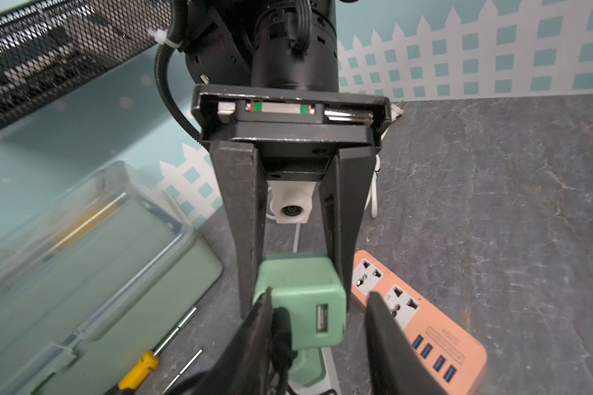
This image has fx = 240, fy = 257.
measured fingertip distance to the green charger block @ 302,279: 0.015m
